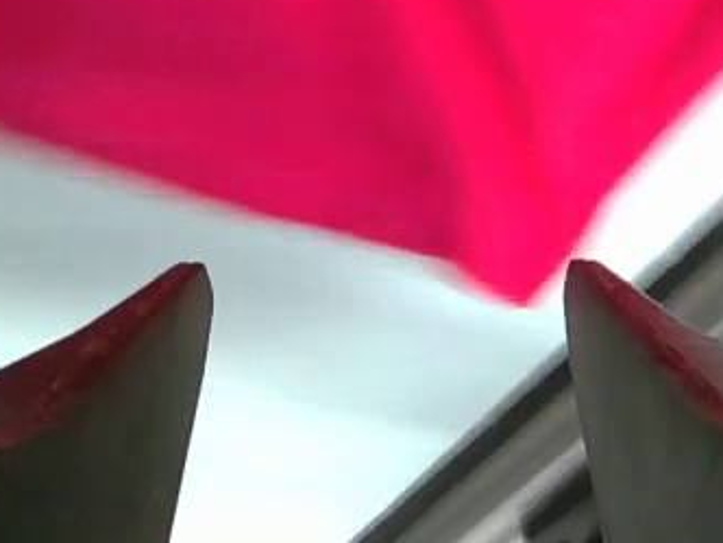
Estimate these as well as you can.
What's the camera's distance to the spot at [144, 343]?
approx. 4.4 in

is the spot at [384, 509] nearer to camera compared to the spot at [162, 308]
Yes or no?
no

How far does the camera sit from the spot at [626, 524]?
approx. 4.5 in

